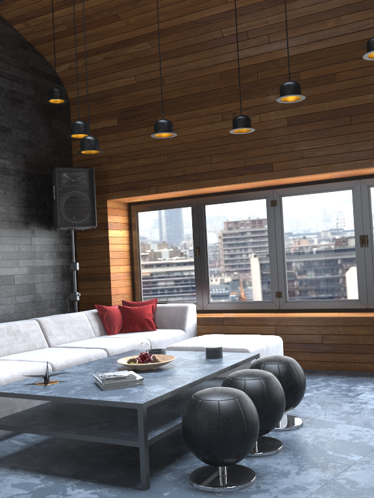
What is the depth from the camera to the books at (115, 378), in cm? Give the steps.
Edges: (95, 379), (139, 375)
Real span across the line of sight: about 26.1 cm
Span in pixels = sqrt((139 - 95)^2 + (379 - 375)^2) = 44 px
Focal length: about 580 px
Distance from the camera = focal length * real span / span in pixels = 580 * 26.1 / 44 = 344.0 cm
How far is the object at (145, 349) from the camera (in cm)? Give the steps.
Edges: (147, 342), (144, 363)
Real span across the line of sight: about 14.2 cm
Span in pixels = sqrt((147 - 144)^2 + (363 - 342)^2) = 21 px
Distance from the camera = focal length * real span / span in pixels = 580 * 14.2 / 21 = 392.2 cm
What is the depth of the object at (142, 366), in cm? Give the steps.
Edges: (117, 362), (175, 358)
Real span across the line of sight: about 39.3 cm
Span in pixels = sqrt((175 - 117)^2 + (362 - 358)^2) = 58 px
Distance from the camera = focal length * real span / span in pixels = 580 * 39.3 / 58 = 393.0 cm
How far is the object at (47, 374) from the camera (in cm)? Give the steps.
Edges: (36, 382), (59, 382)
Real span across the line of sight: about 14.3 cm
Span in pixels = 59 - 36 = 23 px
Distance from the camera = focal length * real span / span in pixels = 580 * 14.3 / 23 = 360.6 cm
